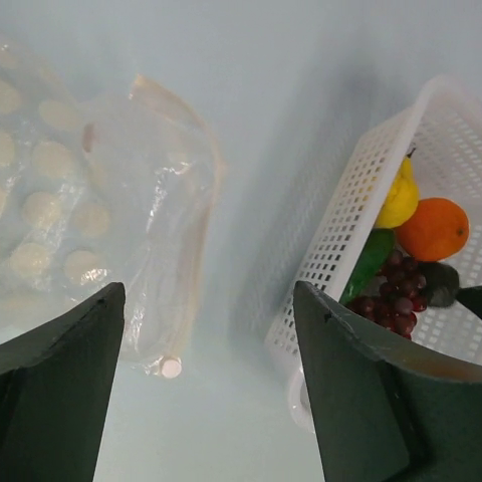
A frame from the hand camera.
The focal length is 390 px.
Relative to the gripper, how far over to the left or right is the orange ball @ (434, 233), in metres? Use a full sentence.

Relative to the jaws, the side-to-side position of the orange ball @ (434, 233) is 0.247 metres to the right.

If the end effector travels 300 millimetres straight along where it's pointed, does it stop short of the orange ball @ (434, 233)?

No.

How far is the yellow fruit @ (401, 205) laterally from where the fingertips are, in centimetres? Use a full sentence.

The left/right gap between the gripper fingers and the yellow fruit @ (401, 205) measures 19.7 centimetres to the right.

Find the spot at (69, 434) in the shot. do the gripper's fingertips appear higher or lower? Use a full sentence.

In the shot, the gripper's fingertips appear higher than the spot at (69, 434).

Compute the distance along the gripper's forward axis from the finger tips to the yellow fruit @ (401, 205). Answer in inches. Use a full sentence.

Projected onto the approach axis, the distance from the fingertips to the yellow fruit @ (401, 205) comes to 7.9 inches.

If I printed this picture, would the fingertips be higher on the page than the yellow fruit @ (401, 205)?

No.

